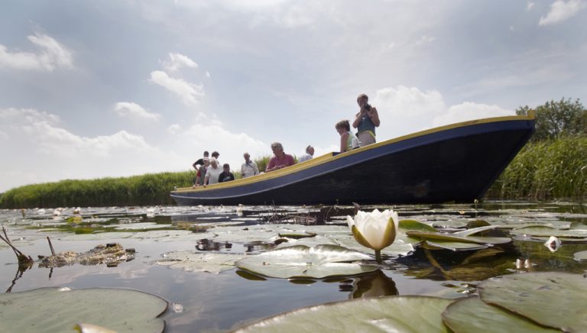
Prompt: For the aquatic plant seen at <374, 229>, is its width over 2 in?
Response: Yes.

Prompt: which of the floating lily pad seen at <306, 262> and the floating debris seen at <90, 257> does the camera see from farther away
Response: The floating debris.

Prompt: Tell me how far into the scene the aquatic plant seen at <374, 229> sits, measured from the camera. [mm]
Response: 654 mm.

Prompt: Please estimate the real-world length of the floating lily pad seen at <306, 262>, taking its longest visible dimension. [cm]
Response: 25.2 cm.

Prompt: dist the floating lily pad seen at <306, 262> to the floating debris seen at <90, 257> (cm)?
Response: 46.2 cm.

